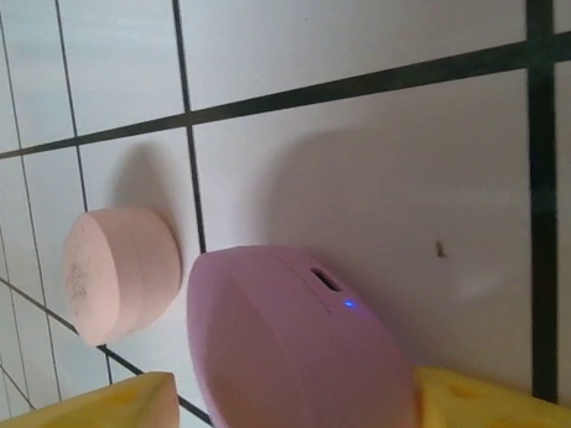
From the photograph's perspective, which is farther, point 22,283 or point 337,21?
point 22,283

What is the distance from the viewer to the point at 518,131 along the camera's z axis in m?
0.075

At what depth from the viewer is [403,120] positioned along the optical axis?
0.297 ft

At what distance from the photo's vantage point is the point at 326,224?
0.359ft

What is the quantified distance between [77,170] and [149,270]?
0.321 ft

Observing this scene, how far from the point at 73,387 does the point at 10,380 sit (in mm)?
212

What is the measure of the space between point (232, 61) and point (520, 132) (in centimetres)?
7.6

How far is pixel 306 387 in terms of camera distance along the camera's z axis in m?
0.075

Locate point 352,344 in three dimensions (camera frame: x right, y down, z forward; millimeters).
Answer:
(11, 22, 81)

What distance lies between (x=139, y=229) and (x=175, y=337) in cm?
4.4

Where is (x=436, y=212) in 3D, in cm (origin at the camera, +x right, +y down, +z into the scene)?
(2.7, 0.0, 8.8)

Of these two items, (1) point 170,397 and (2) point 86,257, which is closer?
(1) point 170,397

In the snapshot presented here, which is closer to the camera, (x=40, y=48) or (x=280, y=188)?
(x=280, y=188)

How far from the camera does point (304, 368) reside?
77 mm

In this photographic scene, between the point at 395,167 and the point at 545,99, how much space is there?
1.13 inches

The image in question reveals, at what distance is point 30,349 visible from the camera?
363 millimetres

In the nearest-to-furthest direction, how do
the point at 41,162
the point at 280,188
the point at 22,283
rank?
1. the point at 280,188
2. the point at 41,162
3. the point at 22,283

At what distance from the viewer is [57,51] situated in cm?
22.1

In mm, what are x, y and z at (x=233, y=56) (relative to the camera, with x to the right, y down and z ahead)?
(-13, -40, 125)

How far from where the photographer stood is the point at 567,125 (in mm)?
70

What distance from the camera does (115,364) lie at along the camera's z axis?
0.226m

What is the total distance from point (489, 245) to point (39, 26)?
0.238m

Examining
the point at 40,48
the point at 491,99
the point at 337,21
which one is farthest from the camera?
the point at 40,48
